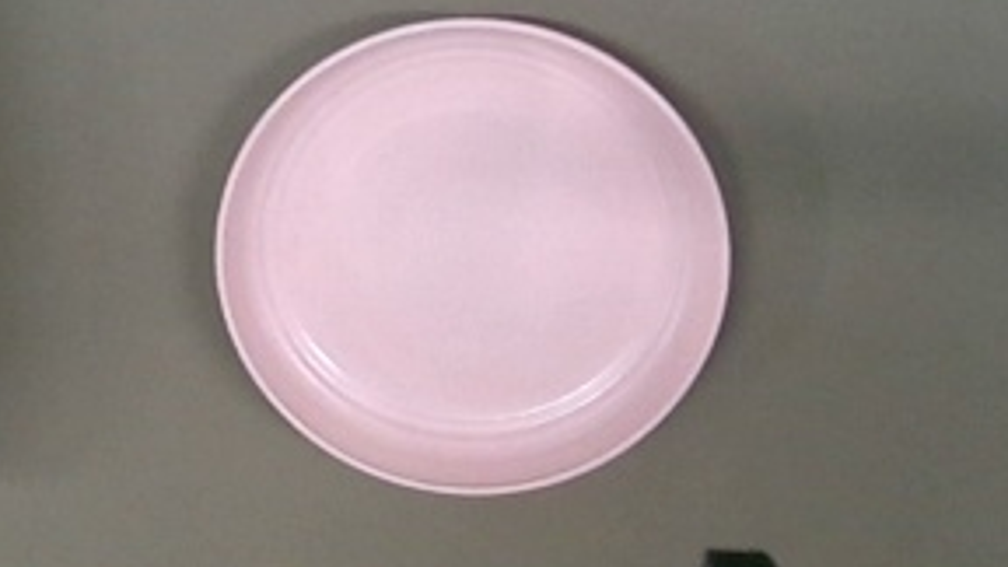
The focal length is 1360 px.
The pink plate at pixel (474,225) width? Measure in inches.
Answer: 8.0 inches
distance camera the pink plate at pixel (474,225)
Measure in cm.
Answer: 54.6 centimeters
